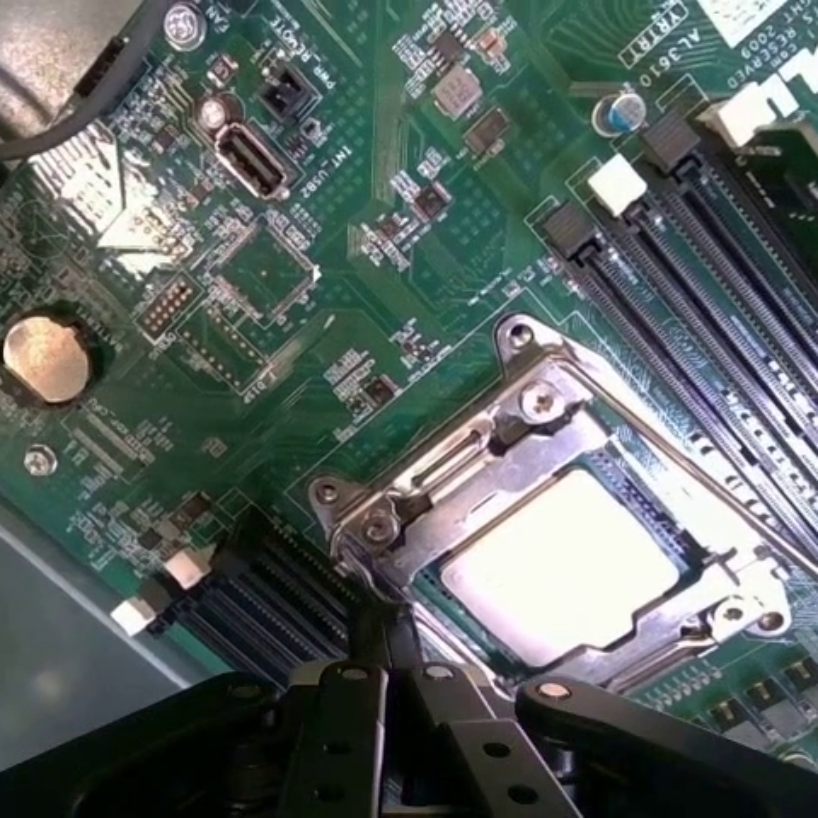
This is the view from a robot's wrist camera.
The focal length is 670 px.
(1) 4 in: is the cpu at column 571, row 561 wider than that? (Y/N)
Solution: N
